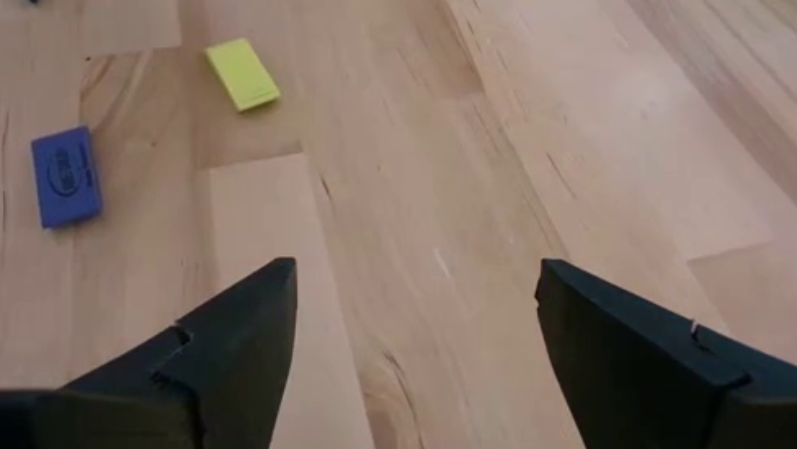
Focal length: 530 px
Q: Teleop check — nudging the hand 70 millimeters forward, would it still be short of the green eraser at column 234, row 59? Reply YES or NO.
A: YES
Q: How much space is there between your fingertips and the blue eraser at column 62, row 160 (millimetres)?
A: 171 millimeters
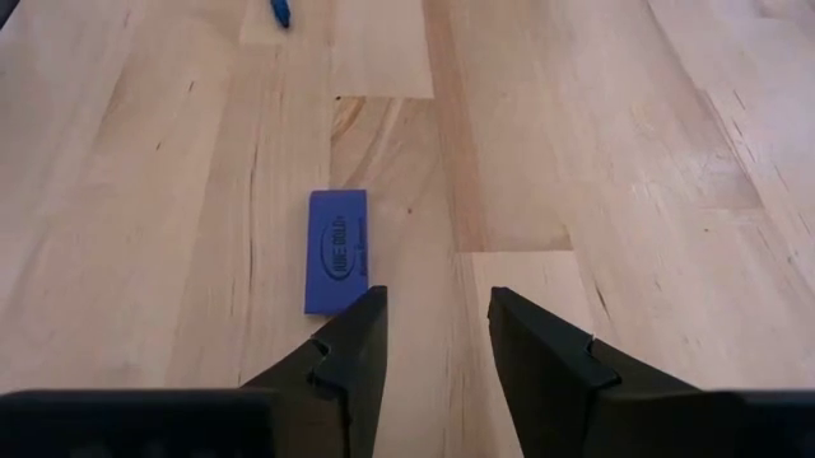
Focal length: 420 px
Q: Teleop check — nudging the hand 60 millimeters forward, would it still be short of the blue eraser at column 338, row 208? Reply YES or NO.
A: NO
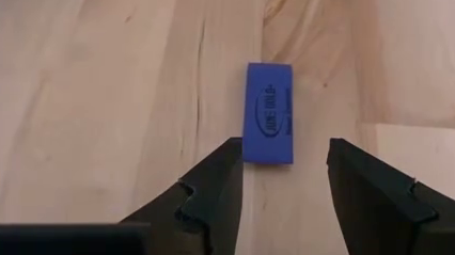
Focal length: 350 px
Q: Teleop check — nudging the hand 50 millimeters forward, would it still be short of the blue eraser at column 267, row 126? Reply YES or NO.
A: NO
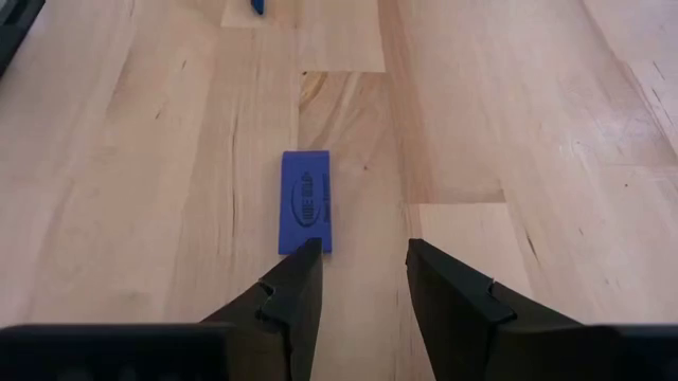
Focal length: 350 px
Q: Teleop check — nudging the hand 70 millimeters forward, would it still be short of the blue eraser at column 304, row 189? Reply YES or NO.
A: NO
